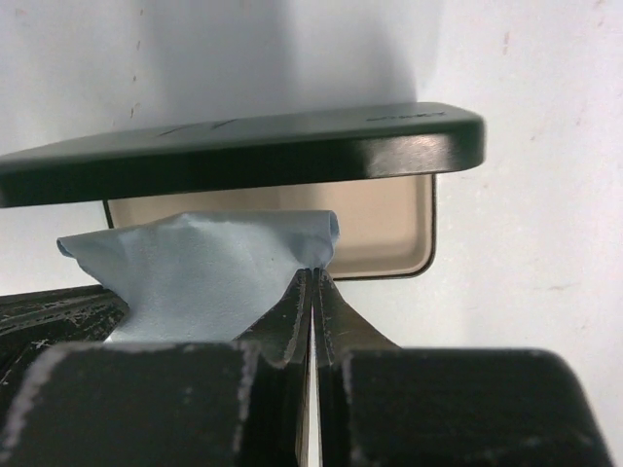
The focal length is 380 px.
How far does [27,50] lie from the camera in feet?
0.601

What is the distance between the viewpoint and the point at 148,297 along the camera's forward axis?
169 millimetres

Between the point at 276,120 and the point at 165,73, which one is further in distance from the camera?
the point at 165,73

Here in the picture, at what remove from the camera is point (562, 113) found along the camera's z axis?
0.177 metres

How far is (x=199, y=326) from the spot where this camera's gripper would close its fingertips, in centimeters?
6.2

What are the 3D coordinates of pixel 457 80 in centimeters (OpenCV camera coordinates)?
(6.5, -7.2, 17.5)

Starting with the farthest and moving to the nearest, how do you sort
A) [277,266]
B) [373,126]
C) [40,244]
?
1. [40,244]
2. [277,266]
3. [373,126]

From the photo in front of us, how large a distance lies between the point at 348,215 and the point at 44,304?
134 millimetres

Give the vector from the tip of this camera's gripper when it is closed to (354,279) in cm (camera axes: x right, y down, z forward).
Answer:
(2.2, 0.7, 5.7)

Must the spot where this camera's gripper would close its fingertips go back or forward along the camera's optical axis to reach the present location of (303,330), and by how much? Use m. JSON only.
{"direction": "back", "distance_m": 0.061}

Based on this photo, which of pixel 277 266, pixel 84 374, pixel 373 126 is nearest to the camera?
pixel 84 374

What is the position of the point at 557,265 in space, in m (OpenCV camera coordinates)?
(0.128, 0.015, 0.199)

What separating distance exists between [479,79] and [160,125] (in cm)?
15.6

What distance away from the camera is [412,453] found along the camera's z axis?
0.029 meters

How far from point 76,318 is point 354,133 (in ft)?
0.377

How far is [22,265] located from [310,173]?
0.204m

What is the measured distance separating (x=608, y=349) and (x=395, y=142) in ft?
0.650

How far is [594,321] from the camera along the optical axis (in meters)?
0.208

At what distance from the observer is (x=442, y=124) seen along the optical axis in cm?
10.9

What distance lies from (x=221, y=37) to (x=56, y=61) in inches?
3.28

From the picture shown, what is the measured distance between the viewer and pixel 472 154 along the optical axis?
11.0cm

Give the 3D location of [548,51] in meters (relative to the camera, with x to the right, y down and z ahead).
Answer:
(0.105, -0.083, 0.169)

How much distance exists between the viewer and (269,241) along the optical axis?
14.7 centimetres

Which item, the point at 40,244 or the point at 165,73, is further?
the point at 40,244

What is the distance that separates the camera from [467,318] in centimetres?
21.2

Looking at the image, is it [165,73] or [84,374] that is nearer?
[84,374]

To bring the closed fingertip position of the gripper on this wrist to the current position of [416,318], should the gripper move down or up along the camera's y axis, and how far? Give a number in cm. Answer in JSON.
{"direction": "down", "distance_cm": 3.0}
